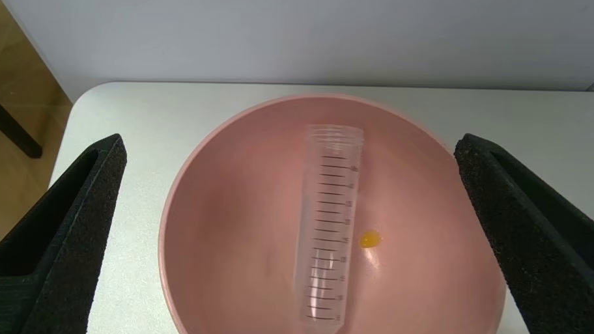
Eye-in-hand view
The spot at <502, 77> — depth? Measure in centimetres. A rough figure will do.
Approximately 32 centimetres
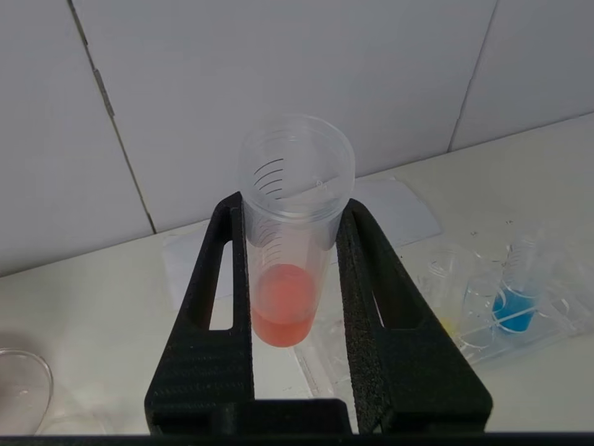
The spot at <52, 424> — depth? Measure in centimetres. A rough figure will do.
Approximately 31 centimetres
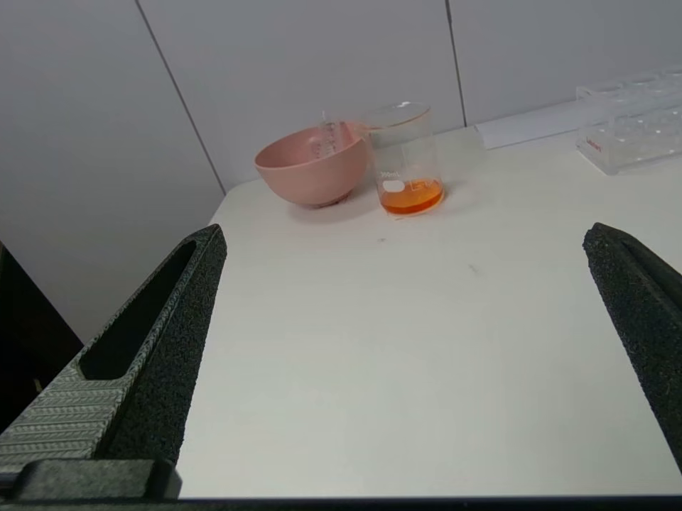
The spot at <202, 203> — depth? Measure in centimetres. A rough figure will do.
Approximately 79 centimetres
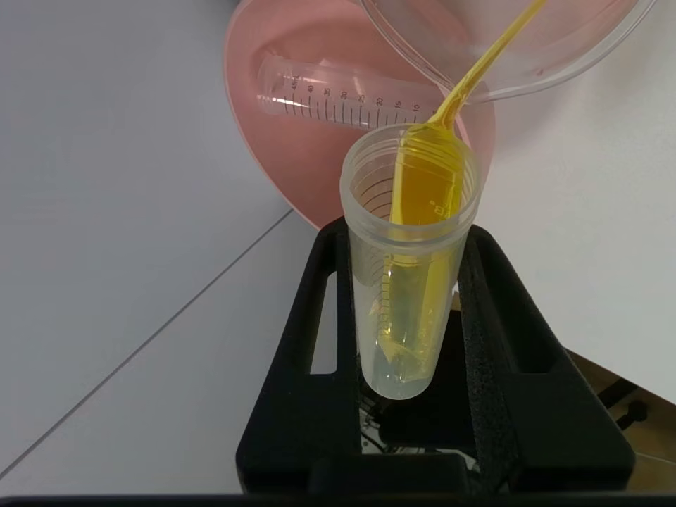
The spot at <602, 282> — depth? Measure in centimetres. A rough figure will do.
Approximately 27 centimetres
